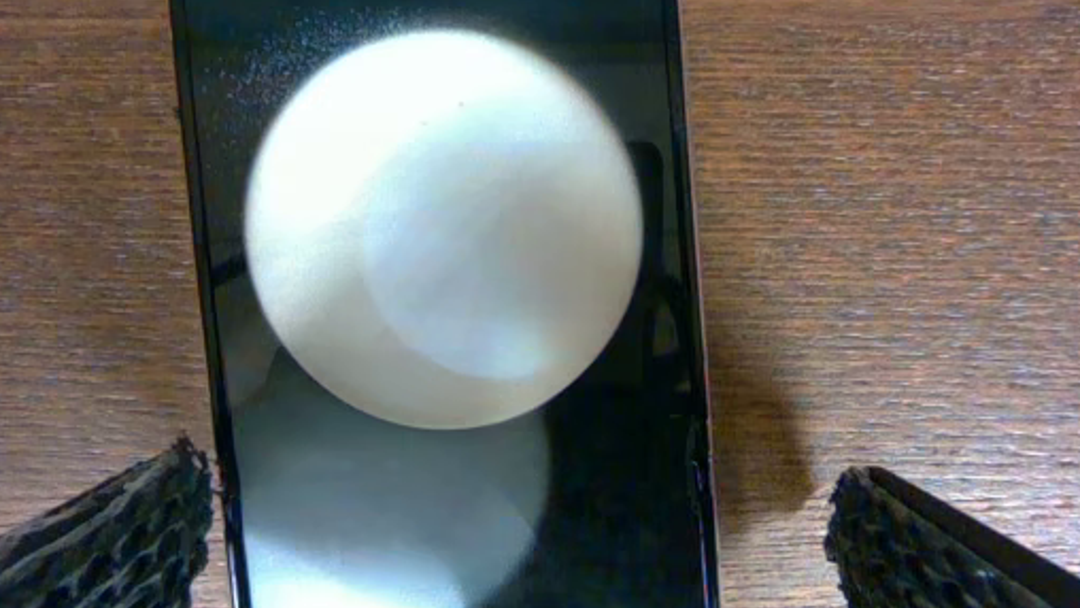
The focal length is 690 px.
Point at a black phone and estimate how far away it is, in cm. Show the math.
Pixel: (598, 477)
Edge pixels: (201, 287), (697, 249)
Apparent size = √((697 - 201)² + (287 - 249)²) = 497 px
Physical size ≈ 7.6 cm
Depth = focal length · physical size / apparent size = 690 · 7.6 / 497 = 10.6 cm
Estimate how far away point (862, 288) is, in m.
0.109
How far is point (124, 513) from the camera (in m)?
0.076
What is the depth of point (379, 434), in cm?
10.5
